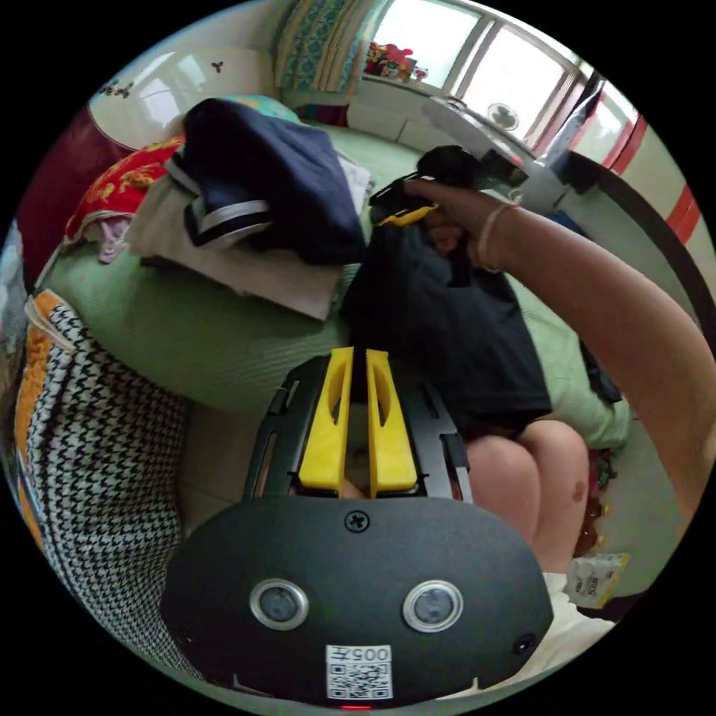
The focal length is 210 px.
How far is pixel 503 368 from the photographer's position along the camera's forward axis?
0.273 m

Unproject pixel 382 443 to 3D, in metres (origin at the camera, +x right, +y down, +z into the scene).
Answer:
(0.008, 0.030, 0.074)

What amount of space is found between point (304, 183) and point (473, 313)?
29.1 centimetres

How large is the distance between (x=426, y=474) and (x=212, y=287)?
29.9 cm

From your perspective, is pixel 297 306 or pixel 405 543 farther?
pixel 297 306

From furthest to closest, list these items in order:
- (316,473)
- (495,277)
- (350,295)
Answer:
1. (495,277)
2. (350,295)
3. (316,473)

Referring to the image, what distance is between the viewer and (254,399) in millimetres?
232

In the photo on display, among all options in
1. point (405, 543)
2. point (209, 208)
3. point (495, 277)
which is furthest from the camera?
point (495, 277)

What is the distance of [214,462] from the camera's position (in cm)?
52.9

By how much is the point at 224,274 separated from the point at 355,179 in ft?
1.008

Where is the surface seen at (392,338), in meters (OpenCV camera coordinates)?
(0.040, -0.032, 0.259)

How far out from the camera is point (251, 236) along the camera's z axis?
18.6 cm

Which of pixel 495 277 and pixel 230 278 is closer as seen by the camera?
pixel 230 278

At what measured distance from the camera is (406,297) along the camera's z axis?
10.71 inches

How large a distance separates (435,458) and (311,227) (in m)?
0.234

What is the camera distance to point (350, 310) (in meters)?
0.265

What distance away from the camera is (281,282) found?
0.213 meters

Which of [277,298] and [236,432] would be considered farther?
[236,432]

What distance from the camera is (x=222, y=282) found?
19.1 centimetres

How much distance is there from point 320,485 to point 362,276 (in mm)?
271

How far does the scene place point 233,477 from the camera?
1.750 ft

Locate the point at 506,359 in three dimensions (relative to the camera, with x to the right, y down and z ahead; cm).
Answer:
(23.0, -0.8, 28.1)

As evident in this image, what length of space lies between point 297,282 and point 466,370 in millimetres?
245
